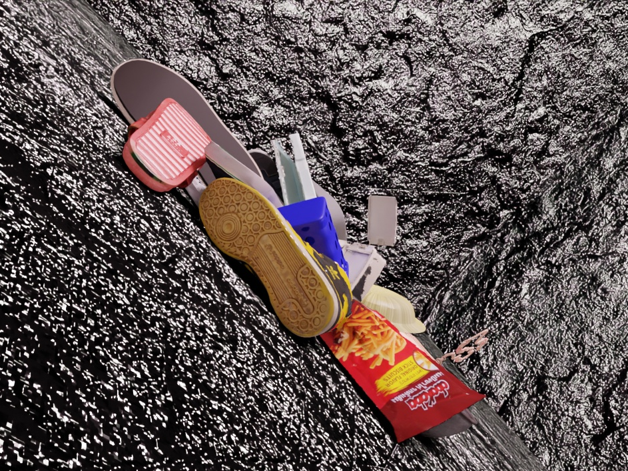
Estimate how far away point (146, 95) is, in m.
0.933
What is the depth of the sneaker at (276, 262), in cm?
76.2
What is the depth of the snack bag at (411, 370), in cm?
78.0
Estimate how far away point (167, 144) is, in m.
0.759
